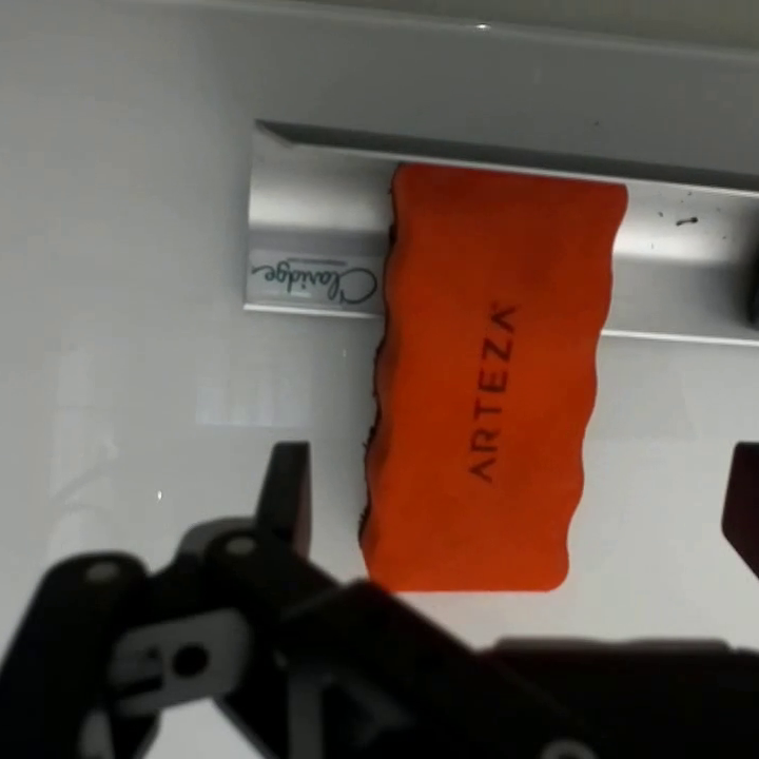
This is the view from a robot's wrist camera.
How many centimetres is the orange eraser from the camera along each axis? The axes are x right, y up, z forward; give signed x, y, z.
(2.8, 0.0, 18.9)
